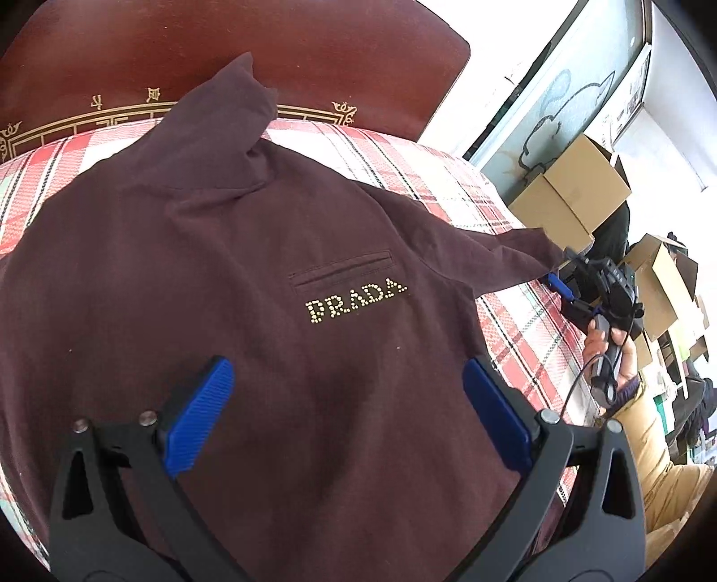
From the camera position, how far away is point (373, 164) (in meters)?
0.303

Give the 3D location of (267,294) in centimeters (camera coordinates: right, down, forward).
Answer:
(-4.7, 0.5, 15.4)

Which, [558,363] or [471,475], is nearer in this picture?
[471,475]

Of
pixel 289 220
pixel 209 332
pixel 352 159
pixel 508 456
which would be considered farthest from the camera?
pixel 352 159

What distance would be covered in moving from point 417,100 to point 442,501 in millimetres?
526

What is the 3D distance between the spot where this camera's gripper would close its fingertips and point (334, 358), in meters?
0.022

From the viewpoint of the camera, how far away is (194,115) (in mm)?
175

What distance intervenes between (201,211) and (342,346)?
12.9cm

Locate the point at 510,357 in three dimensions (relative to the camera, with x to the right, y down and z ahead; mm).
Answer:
(145, 65, 215)

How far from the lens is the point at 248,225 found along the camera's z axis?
174 mm

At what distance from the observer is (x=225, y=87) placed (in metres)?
0.185

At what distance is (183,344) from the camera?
0.381 ft

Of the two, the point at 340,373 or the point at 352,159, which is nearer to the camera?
the point at 340,373

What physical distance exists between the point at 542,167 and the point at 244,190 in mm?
1225

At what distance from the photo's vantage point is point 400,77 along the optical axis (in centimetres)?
33.3

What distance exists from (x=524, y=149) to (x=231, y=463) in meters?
1.105

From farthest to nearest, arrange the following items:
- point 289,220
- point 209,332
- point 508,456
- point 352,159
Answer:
point 352,159 > point 289,220 > point 209,332 > point 508,456

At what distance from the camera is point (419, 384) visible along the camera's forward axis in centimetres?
16.0

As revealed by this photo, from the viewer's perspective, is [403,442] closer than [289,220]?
Yes

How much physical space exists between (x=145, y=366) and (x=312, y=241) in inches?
5.26

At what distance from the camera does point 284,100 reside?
293mm

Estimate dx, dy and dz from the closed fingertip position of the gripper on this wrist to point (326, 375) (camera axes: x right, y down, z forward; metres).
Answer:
(-0.013, 0.013, 0.012)

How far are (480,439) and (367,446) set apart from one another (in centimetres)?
8.5

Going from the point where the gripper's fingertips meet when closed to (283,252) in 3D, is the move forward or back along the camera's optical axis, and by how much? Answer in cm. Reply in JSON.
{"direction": "forward", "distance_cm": 4.4}

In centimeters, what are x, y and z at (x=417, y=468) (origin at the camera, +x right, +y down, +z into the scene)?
(3.7, 10.1, 12.6)

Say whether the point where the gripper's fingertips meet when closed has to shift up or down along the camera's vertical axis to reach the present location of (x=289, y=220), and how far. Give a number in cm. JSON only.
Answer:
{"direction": "up", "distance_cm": 8.2}

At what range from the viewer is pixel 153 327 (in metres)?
0.112
